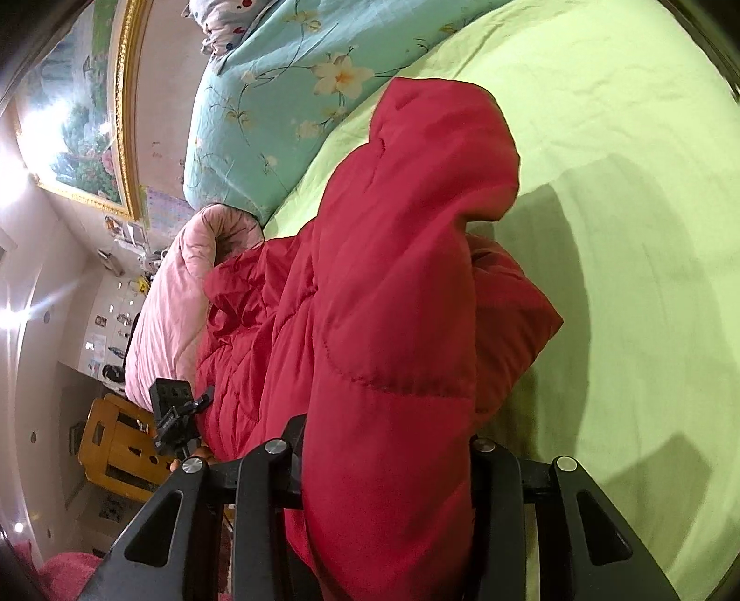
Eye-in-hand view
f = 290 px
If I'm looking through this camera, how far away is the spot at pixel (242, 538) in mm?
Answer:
41
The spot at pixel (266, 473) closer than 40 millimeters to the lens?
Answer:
No
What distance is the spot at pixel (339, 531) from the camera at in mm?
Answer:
54
